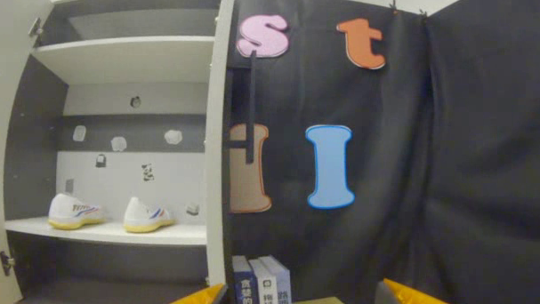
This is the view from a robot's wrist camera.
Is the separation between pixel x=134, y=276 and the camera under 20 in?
no
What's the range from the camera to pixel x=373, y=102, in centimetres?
It's 101.6 cm away.
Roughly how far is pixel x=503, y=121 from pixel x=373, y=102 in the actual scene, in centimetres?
Straight line: 49.7 cm.
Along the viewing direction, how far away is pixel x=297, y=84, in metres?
Somewhere near 0.997 m.
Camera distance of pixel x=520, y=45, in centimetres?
59.4 cm from the camera.
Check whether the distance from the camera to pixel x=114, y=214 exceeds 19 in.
yes
